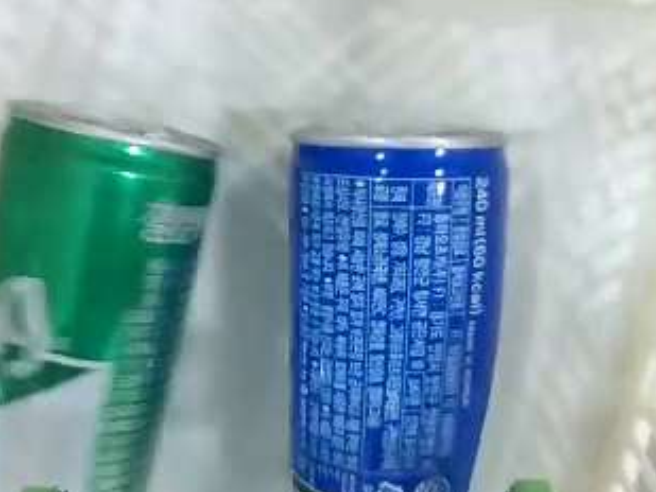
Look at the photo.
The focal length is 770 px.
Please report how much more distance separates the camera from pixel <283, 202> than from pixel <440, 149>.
around 5.0 cm

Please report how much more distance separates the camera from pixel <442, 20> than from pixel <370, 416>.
around 4.0 cm

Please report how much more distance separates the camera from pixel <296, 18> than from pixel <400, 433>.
around 3.3 cm

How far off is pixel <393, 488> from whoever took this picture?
around 16.4 cm

